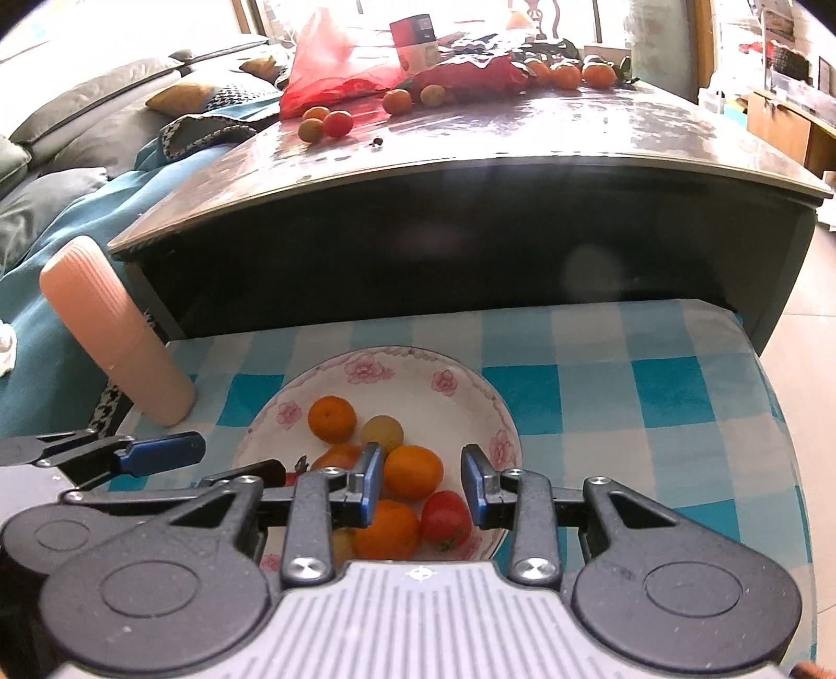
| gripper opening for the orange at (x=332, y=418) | 3.3 centimeters. |
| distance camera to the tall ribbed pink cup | 23.8 centimeters. |
